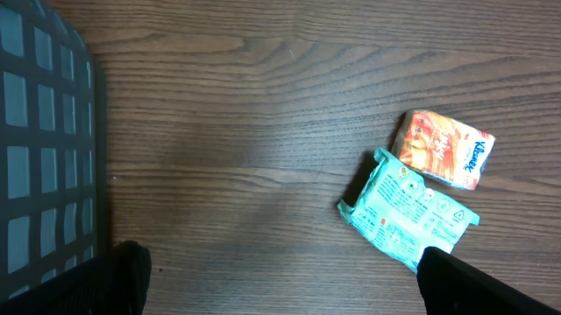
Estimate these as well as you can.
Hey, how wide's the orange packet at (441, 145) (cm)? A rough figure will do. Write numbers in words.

five centimetres

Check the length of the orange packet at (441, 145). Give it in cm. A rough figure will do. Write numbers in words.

eight centimetres

